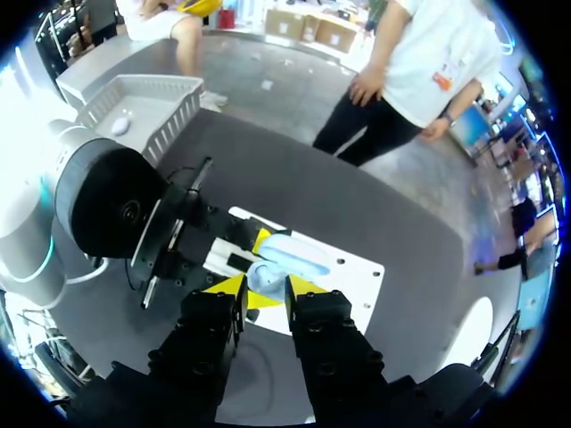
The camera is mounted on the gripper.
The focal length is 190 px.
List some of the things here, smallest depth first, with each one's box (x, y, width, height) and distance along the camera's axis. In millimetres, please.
- white rectangular board: [203, 207, 182, 128]; 285 mm
- white plastic basket: [76, 75, 127, 92]; 353 mm

